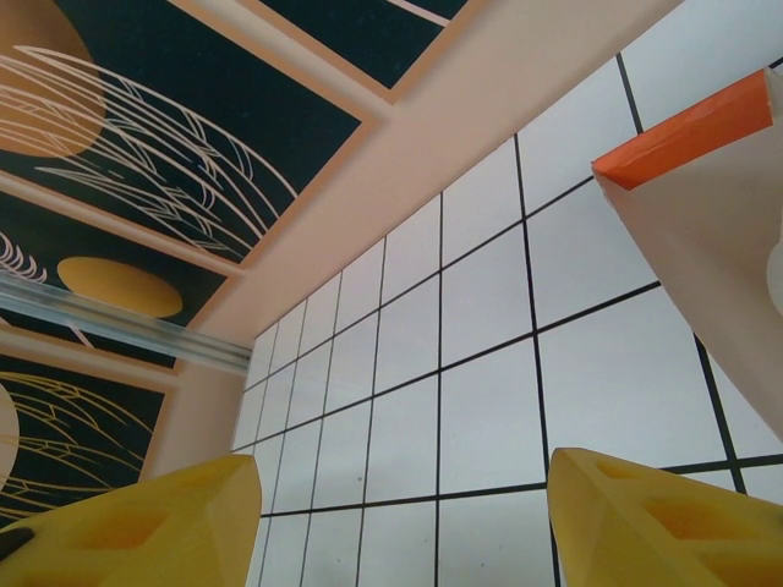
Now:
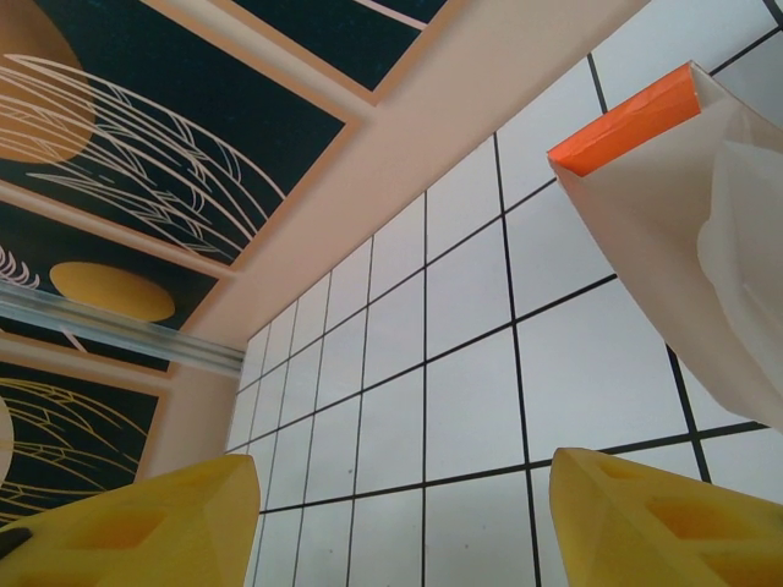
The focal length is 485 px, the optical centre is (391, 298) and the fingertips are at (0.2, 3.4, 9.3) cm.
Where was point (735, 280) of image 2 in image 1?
out of view
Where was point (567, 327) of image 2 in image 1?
[595, 340]
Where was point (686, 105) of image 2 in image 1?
[757, 116]
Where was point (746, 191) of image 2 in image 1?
out of view
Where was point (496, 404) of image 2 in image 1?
[515, 417]
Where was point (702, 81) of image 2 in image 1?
[777, 90]
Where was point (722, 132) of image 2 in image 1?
out of view
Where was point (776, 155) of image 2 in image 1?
out of view
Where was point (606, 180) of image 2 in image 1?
[655, 193]
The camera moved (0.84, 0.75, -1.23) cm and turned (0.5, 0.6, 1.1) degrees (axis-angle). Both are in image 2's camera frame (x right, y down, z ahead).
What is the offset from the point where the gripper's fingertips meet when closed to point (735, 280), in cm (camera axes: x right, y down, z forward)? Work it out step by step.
In image 1: out of view, so can't triangulate
Depth by eye ≈ 14.8 cm
Right of the camera ≈ 10.7 cm
Down from the camera ≈ -0.5 cm
Offset = (right, down, depth) − fingertips = (10.7, -0.5, 14.8) − (0.2, 3.4, 9.3) = (10.5, -3.9, 5.5) cm
Would closing now pinch that exact spot? no
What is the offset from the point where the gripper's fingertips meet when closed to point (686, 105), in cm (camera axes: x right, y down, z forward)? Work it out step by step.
In image 1: (757, 116)
Lens distortion: small
With the camera's turn undone = (757, 116) rotated by (-0.5, -0.6, -1.1) degrees = (744, 115)
Shift in x = 744 − 686 = 58 px
Pixels from centre = 744 − 391 = 353 px
Depth = (focal length × move right − pixels from centre × move ahead) ÷ shift = (485 × 0.84 − 353 × (-1.23)) ÷ 58 = (407.4 − (-434.19)) ÷ 58 = 841.59 ÷ 58 = 14.5 cm
Right of the camera ≈ 9.0 cm
Down from the camera ≈ -5.8 cm
Offset = (right, down, depth) − fingertips = (9.0, -5.8, 14.5) − (0.2, 3.4, 9.3) = (8.8, -9.2, 5.2) cm
Would closing now pinch that exact spot? no
